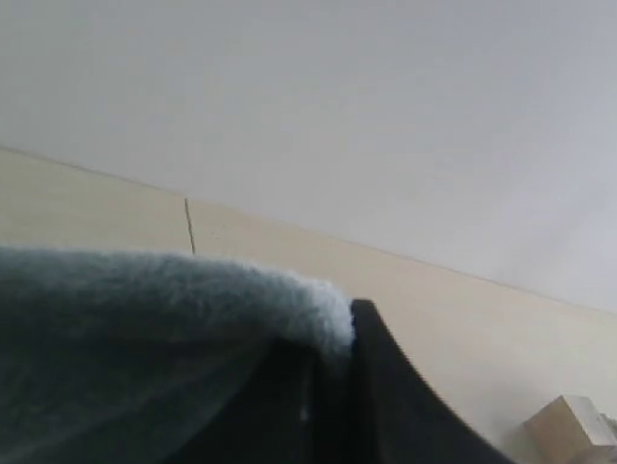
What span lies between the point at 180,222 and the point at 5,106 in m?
0.25

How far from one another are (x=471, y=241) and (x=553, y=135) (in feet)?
0.83

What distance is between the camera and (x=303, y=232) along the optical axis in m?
0.95

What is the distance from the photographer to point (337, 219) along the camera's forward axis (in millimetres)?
965

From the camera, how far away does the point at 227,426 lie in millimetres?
76

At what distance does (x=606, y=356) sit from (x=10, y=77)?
1231 mm

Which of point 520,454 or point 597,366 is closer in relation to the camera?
point 520,454

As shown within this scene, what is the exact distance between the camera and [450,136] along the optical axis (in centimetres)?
89.9

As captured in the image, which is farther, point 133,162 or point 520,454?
point 520,454

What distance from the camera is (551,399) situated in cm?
102.3

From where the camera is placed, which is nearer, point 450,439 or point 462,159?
point 450,439

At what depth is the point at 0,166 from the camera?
69.9 centimetres

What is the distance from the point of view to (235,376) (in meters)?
0.12

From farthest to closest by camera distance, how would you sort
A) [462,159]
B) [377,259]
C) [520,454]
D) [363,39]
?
[377,259], [462,159], [520,454], [363,39]

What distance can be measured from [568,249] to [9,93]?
41.34 inches

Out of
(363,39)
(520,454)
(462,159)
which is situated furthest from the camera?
(462,159)

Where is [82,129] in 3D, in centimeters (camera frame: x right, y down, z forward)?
(-27.3, -12.5, 72.4)

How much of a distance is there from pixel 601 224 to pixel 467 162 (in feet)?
1.39

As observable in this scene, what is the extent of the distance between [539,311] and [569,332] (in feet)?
0.27

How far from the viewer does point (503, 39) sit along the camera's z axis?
79.2cm

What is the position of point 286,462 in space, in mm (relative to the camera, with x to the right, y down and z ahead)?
(-2, 25, 68)

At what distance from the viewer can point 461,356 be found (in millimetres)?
959

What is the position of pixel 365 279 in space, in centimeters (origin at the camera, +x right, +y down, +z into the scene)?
(9.2, 7.6, 96.0)
